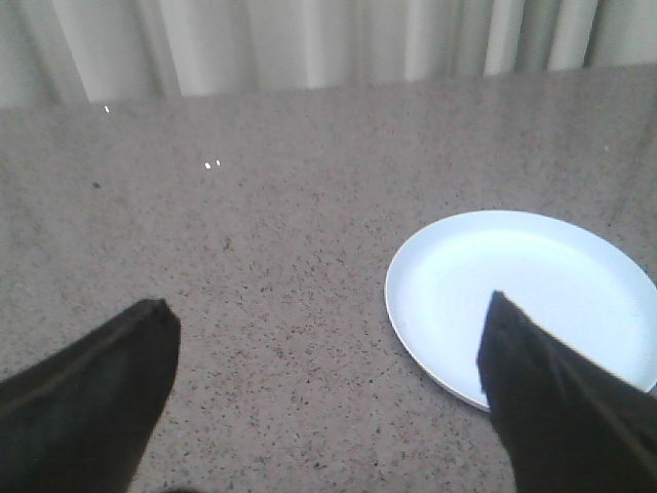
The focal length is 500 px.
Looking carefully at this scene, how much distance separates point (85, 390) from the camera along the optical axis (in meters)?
0.08

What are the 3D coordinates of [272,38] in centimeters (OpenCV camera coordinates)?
(-7.4, -24.2, 66.0)

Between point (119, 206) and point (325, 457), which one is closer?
point (325, 457)

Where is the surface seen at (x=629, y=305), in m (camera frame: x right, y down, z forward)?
(0.210, 0.057, 0.355)

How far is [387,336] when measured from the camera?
1.170ft

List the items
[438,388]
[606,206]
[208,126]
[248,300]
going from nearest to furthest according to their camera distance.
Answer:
[438,388]
[248,300]
[606,206]
[208,126]

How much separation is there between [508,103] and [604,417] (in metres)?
0.59

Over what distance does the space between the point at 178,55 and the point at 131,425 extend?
2.117 ft

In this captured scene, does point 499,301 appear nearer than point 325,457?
Yes

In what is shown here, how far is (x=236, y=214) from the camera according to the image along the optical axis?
476mm

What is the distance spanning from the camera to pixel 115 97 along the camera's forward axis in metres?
0.70

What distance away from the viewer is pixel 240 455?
0.30 m

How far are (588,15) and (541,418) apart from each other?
0.70 meters

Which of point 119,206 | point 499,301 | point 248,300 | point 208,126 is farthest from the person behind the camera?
point 208,126

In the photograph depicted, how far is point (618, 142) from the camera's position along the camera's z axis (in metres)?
0.53

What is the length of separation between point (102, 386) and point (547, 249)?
393mm

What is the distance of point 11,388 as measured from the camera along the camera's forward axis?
70 millimetres

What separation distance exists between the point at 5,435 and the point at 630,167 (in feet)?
1.79

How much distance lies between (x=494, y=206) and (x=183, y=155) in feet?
1.11

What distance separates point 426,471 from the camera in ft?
0.93

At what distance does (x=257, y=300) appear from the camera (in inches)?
15.34

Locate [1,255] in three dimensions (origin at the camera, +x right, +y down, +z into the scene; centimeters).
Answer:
(-29.3, 2.8, 45.3)

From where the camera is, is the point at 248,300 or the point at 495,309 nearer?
the point at 495,309
